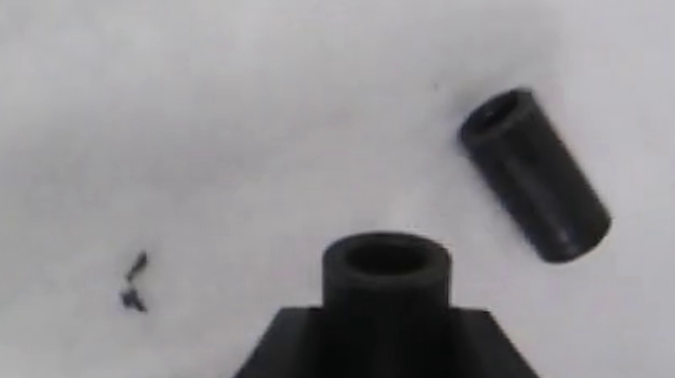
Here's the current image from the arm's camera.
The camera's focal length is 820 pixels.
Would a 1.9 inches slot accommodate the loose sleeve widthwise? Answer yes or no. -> Yes
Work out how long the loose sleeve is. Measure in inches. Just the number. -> 1.7
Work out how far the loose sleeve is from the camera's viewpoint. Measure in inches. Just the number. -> 7.6
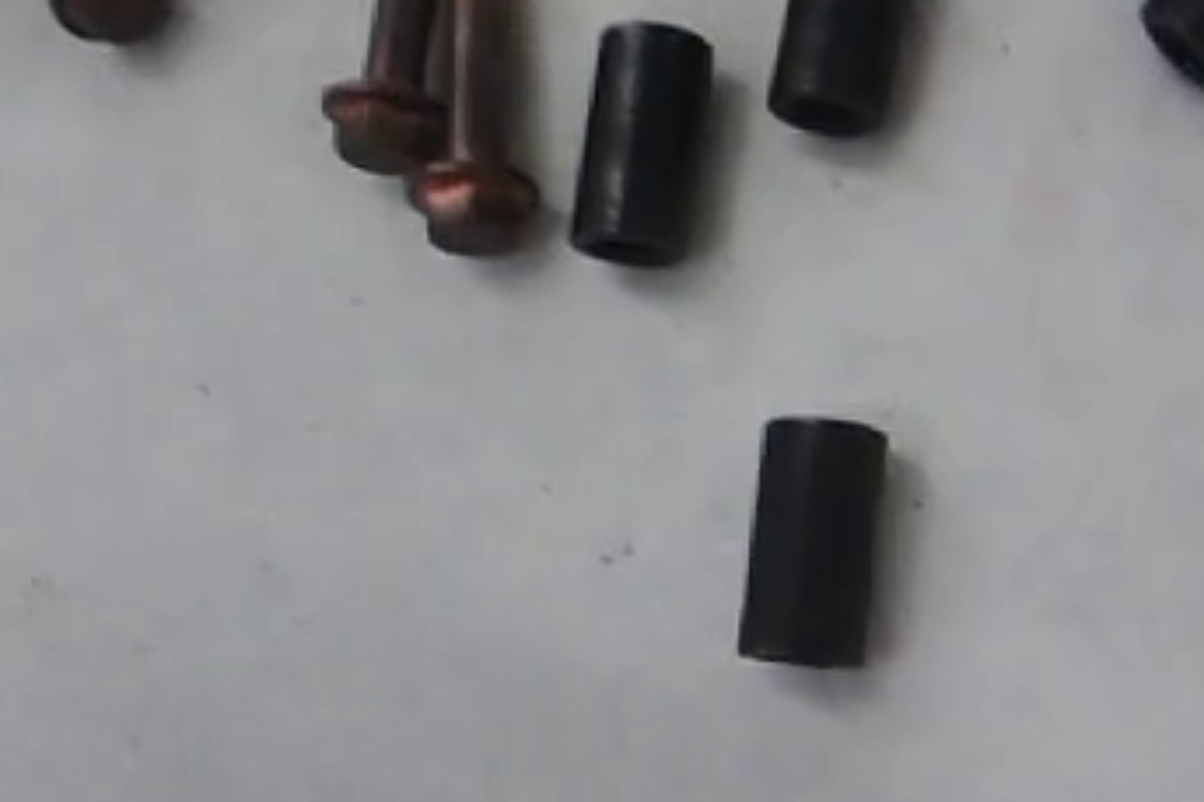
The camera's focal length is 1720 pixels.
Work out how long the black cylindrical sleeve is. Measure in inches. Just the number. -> 1.3
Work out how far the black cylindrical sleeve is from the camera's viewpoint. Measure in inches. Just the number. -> 9.3
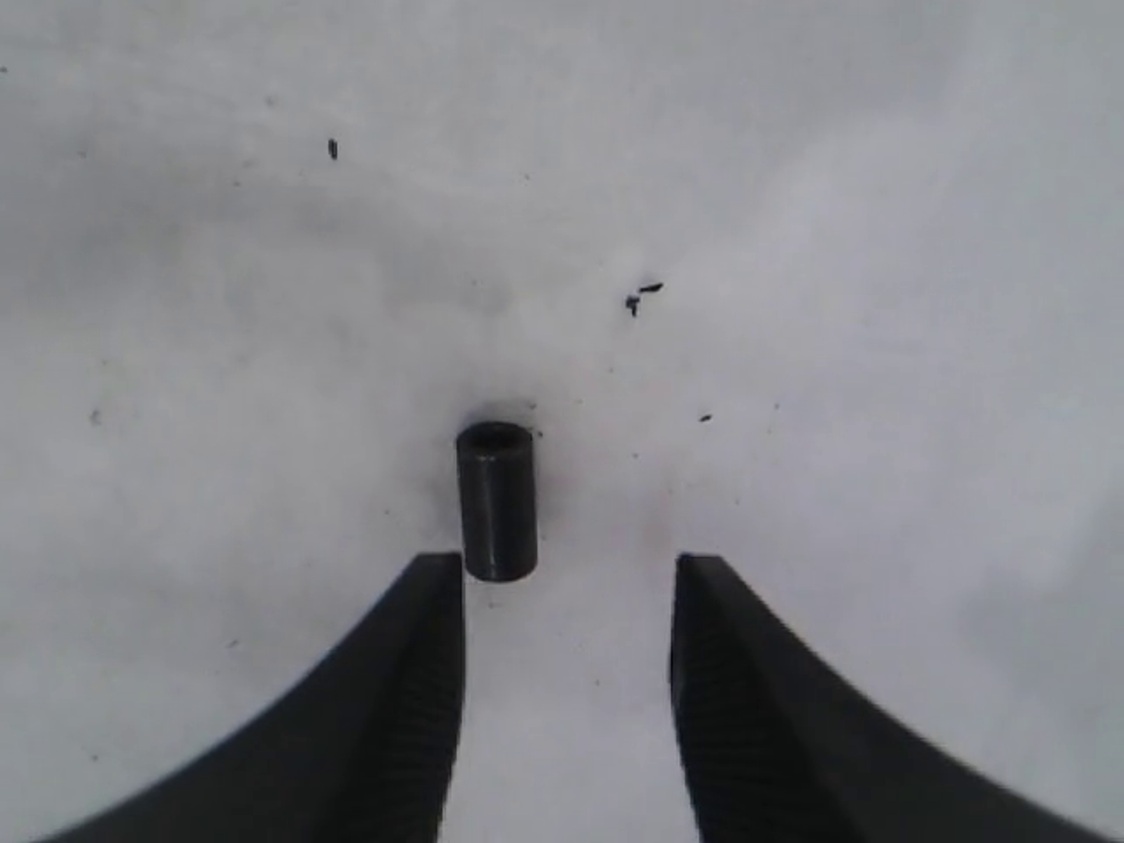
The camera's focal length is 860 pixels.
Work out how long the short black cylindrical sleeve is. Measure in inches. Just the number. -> 1.5
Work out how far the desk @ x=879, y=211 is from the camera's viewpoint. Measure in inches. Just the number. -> 8.7
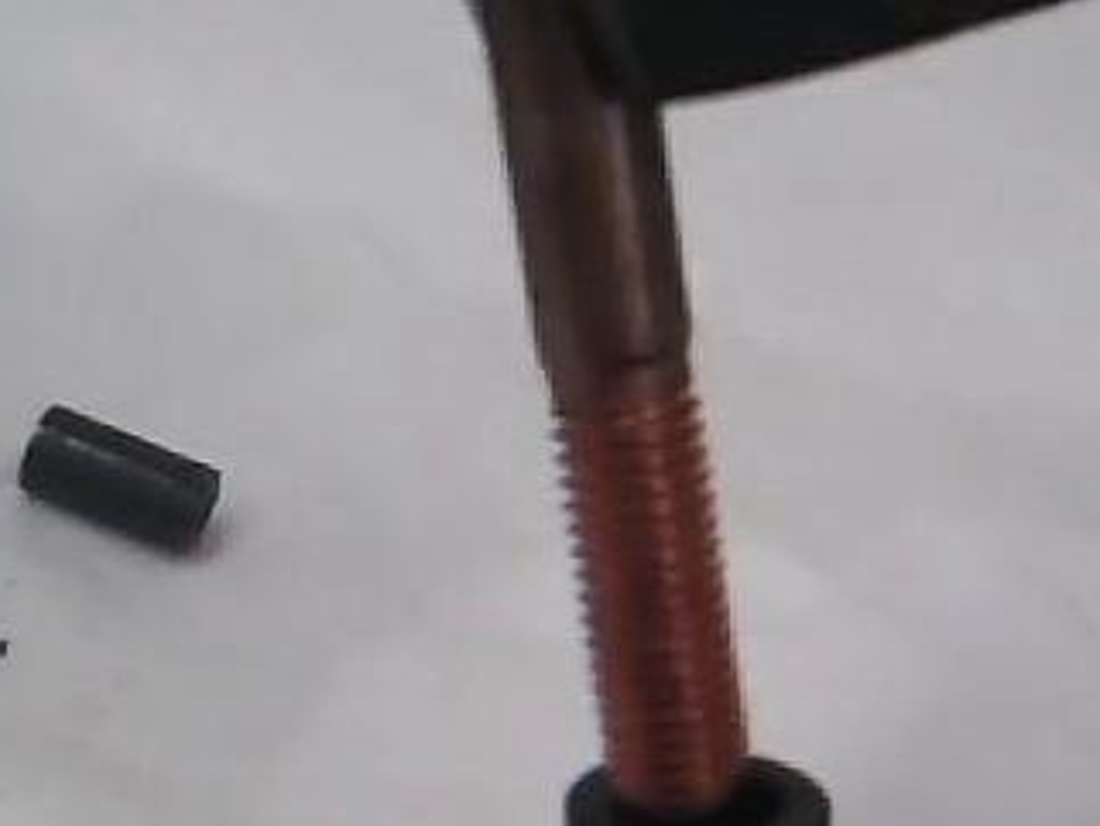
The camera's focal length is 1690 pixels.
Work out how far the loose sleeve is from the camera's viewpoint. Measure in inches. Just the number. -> 12.9
